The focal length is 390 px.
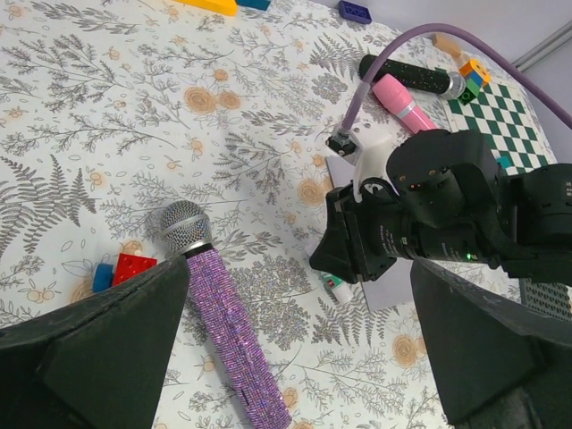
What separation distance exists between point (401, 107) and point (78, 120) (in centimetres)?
46.8

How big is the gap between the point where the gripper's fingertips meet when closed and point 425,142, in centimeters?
17.5

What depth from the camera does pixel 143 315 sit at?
11.0cm

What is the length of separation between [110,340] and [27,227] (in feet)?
1.05

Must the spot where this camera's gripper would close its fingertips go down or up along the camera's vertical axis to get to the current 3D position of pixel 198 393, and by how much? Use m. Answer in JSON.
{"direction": "down", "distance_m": 0.149}

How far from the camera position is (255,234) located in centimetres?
45.1

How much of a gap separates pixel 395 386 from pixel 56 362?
464 mm

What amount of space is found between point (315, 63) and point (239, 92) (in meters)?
0.16

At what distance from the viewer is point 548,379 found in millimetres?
64

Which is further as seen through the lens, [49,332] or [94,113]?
[94,113]

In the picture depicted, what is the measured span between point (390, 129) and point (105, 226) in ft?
1.52

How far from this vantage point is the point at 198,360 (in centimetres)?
37.3

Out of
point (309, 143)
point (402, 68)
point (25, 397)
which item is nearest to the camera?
point (25, 397)

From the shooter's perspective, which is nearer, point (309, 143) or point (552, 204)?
point (552, 204)

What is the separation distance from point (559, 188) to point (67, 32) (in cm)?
50.9

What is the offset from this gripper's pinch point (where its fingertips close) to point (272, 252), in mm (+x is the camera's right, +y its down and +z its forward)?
(-20, 24, 304)

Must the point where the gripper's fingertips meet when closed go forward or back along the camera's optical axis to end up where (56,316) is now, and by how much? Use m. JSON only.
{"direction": "back", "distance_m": 0.060}

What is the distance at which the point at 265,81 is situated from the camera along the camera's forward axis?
21.60 inches

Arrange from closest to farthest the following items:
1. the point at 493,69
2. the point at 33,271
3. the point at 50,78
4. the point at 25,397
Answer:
the point at 25,397, the point at 33,271, the point at 50,78, the point at 493,69

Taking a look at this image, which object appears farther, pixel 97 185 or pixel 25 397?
pixel 97 185

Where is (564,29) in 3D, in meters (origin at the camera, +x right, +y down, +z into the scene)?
(0.657, -0.438, 0.873)

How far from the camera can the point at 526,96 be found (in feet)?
3.09

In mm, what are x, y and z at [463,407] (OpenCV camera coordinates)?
(47, 51, 98)

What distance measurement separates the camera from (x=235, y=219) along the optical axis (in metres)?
0.45

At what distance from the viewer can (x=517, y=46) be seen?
916mm

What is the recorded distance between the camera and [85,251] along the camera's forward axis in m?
0.36

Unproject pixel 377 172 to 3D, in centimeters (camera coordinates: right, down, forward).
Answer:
(8.5, -3.8, 35.2)
